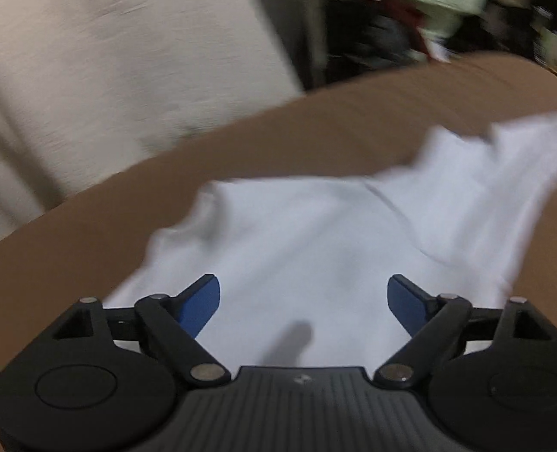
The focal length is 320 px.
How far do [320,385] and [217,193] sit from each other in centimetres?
20.6

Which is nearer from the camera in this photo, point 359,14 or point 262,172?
point 262,172

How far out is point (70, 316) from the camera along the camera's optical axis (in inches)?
3.27

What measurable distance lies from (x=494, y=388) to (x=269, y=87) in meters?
0.60

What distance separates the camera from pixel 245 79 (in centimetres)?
53.6

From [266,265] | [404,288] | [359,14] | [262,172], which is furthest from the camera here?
[359,14]

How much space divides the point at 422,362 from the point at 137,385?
2.46 inches

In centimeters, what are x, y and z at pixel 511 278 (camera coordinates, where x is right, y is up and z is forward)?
(19.5, -4.6, 22.1)

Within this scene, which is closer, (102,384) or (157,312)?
(102,384)

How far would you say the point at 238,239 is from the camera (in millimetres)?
250

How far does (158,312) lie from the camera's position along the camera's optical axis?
0.09 metres

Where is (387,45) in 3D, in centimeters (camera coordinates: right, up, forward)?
(26.6, 45.0, 68.9)

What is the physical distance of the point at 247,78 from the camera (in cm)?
53.8

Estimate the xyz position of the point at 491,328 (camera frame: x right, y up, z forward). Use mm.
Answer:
(66, -33, 83)

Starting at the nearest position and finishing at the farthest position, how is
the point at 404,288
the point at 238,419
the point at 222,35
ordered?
the point at 238,419
the point at 404,288
the point at 222,35

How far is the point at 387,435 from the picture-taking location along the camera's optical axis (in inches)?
1.75

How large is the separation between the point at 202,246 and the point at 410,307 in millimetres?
175

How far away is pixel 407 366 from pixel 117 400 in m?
0.06

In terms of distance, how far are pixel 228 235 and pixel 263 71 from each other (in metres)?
0.41

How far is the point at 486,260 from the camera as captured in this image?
22.9cm

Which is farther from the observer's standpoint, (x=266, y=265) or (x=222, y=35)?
(x=222, y=35)

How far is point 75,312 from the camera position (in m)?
0.09

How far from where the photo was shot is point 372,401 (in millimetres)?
53
